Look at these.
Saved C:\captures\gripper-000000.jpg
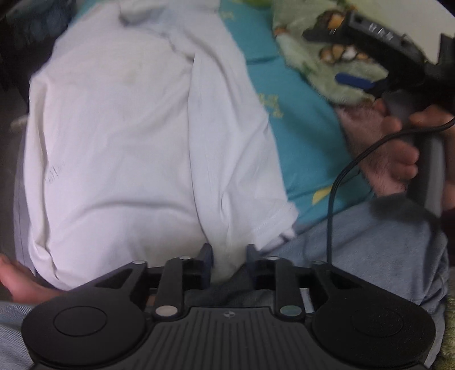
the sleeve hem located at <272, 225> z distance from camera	20 centimeters
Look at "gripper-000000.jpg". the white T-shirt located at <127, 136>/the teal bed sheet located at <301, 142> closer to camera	the white T-shirt
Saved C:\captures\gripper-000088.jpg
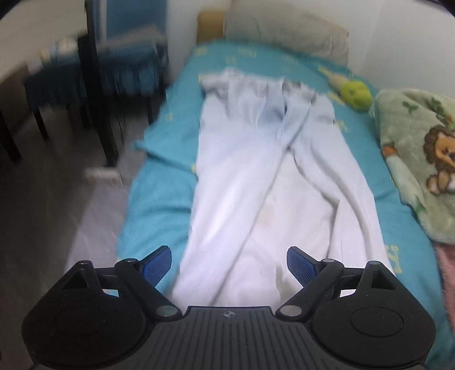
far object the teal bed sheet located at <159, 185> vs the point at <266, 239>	the teal bed sheet located at <159, 185>
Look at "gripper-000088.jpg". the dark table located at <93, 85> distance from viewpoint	52 centimeters
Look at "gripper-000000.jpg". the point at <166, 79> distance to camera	24 centimeters
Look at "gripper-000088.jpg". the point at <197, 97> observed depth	42 centimeters
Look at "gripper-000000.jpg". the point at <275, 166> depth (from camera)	23 centimeters
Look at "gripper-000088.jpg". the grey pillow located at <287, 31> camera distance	74 centimeters
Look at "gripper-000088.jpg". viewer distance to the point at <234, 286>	20 centimeters
